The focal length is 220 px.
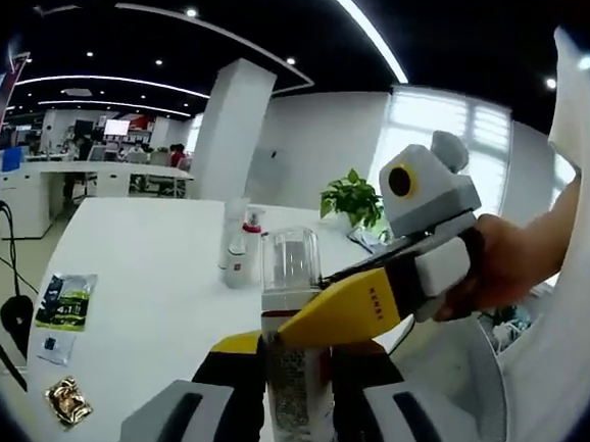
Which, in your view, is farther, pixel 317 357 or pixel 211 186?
pixel 211 186

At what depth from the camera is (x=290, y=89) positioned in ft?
10.83

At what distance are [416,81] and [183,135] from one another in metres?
5.94

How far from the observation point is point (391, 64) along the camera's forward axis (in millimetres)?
1767

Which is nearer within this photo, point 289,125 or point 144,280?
point 144,280

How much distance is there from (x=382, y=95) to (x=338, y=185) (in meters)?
2.13

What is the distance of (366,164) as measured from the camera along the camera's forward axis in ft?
8.62

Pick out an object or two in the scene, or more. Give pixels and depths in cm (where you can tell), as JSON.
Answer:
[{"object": "white table", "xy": [133, 271], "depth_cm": 36.3}, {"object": "gold wrapper", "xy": [64, 401]}, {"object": "potted plant", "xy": [353, 199], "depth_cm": 113.5}, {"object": "green packet", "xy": [59, 303]}, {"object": "white pump bottle", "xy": [292, 281], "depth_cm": 9.5}]

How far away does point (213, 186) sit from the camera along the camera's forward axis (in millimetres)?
2758

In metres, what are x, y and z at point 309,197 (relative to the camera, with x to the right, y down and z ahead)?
(0.214, -0.339, 3.108)

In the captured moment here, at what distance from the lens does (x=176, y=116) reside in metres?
5.33

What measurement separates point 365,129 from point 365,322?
3025mm

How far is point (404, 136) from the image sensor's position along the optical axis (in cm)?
234.4

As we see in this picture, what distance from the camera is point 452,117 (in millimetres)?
1936

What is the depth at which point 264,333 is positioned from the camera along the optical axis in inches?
3.66

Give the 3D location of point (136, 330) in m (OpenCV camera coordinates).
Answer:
(-0.241, 0.160, 0.228)

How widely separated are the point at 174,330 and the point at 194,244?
14.09 inches

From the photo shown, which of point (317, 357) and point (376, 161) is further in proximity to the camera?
point (376, 161)
